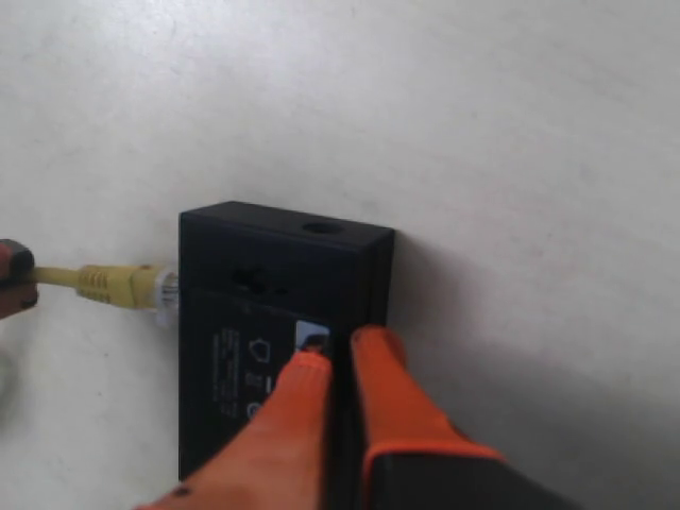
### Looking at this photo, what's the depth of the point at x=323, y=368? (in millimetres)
98 mm.

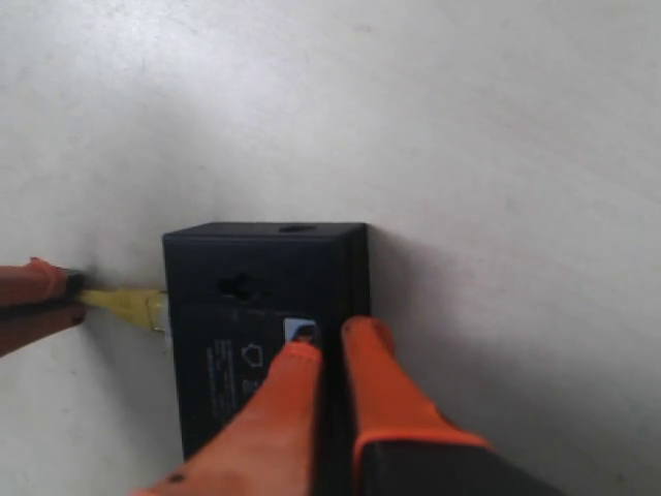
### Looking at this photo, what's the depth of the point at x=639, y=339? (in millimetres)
115 mm.

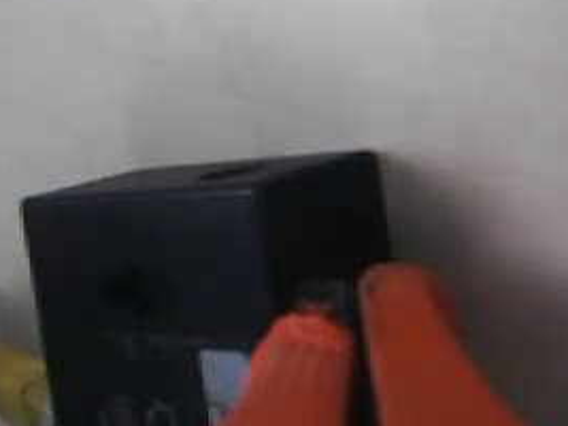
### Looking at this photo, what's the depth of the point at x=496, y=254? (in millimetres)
127 mm.

